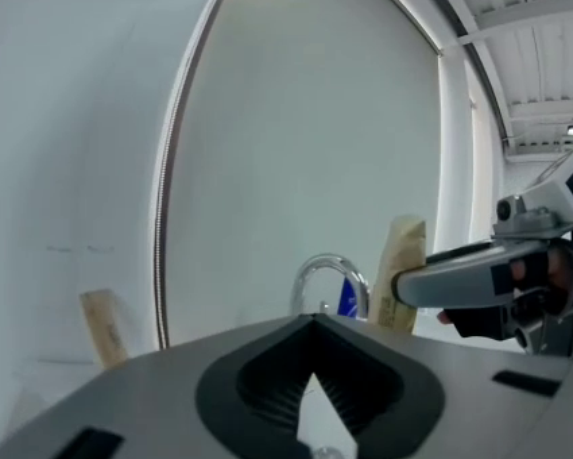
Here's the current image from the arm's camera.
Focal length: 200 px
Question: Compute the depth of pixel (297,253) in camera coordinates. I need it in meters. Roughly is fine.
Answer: It's roughly 0.58 m from the lens.

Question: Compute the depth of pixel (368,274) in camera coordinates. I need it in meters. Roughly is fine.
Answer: It's roughly 0.76 m from the lens.

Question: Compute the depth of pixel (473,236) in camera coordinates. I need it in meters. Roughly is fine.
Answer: It's roughly 1.50 m from the lens.

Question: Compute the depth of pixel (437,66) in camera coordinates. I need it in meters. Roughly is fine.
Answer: It's roughly 1.00 m from the lens.

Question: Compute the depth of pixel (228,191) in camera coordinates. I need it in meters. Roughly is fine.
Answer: It's roughly 0.47 m from the lens.

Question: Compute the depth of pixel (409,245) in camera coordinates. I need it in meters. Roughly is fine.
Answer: It's roughly 0.13 m from the lens.

